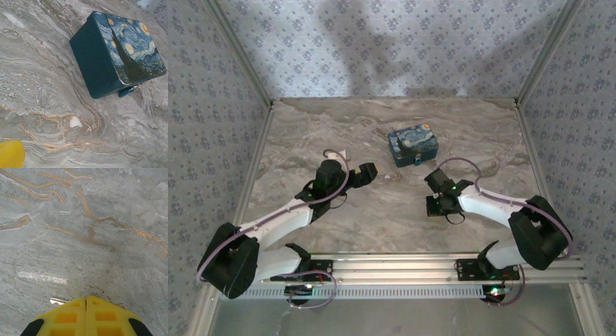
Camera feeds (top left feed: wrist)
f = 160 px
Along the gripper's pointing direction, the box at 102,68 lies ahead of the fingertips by 0.169 m.
